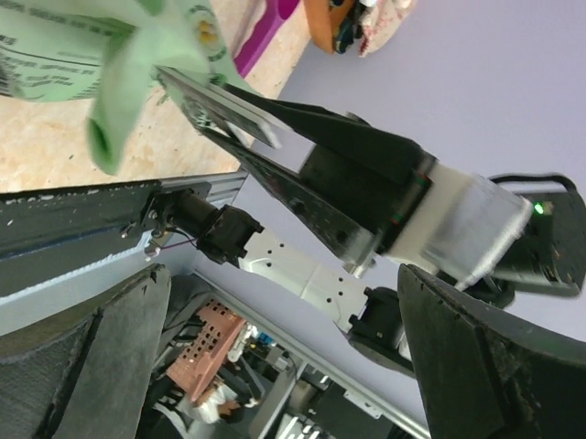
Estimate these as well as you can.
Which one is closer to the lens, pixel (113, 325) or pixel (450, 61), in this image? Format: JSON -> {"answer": "pixel (113, 325)"}
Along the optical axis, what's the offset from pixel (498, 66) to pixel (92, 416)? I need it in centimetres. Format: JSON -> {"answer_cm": -71.9}
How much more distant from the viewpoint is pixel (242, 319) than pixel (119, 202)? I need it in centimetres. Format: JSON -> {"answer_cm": 51.1}
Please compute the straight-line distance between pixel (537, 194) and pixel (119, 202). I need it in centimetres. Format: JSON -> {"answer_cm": 44.7}
